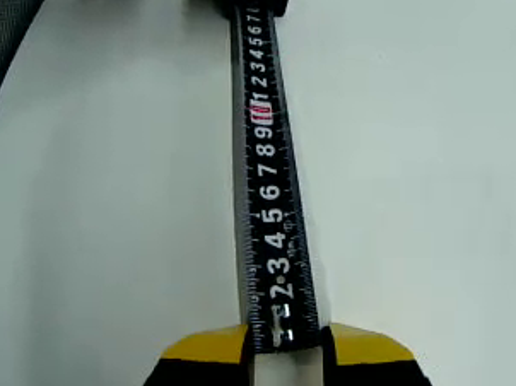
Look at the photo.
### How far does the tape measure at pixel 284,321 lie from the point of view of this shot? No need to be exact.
Close to 4 in.

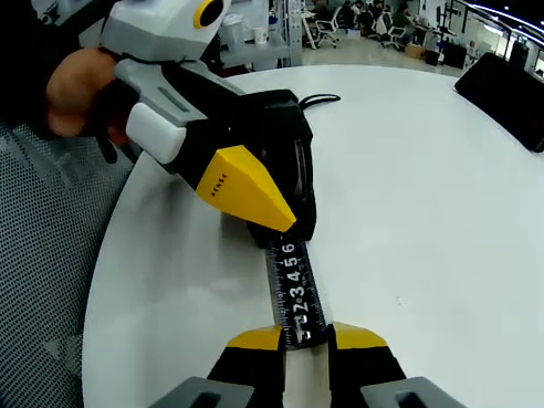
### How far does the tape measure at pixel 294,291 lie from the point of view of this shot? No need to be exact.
Close to 5 in.

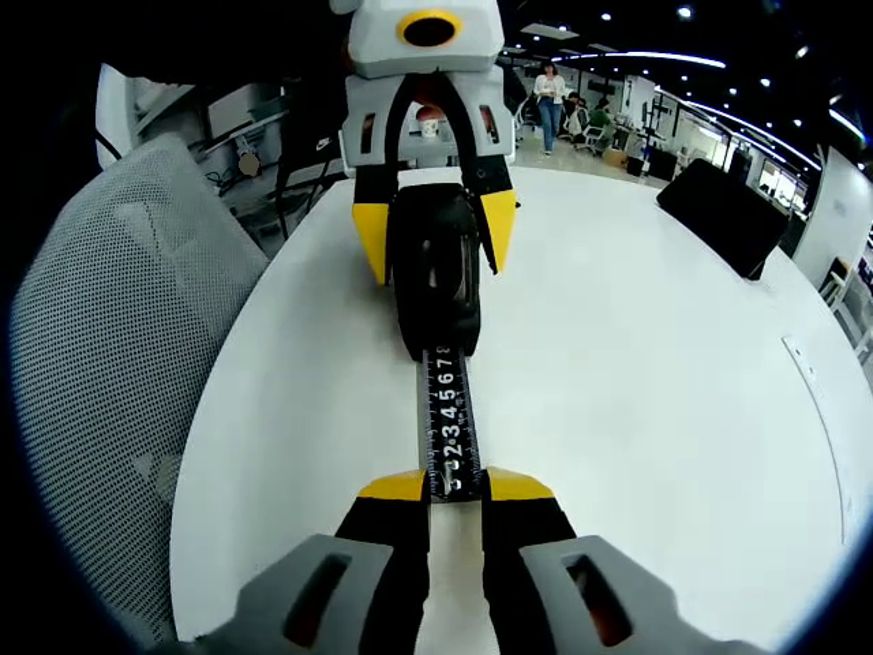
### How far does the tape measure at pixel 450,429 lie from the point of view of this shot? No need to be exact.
Close to 5 in.

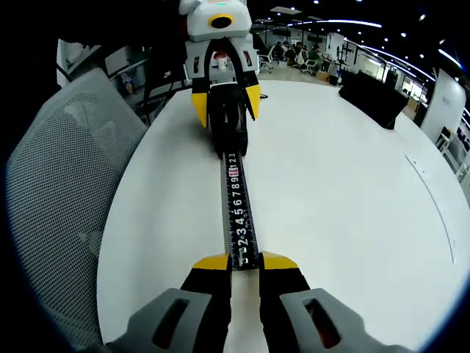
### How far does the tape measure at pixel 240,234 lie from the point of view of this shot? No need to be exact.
Close to 5 in.

